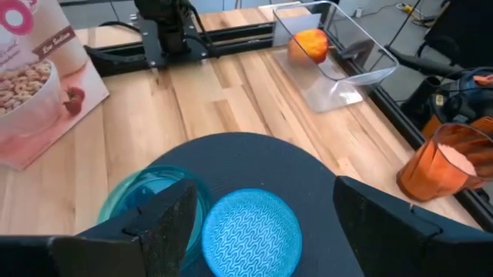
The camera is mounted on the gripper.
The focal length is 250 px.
In image terms, the vertical direction the small light-blue bowl at (252, 230) must move to reach the pink cereal box at (54, 89) is up.
Carrying the small light-blue bowl at (252, 230) to the pink cereal box at (54, 89) means a horizontal move to the left in the frame.
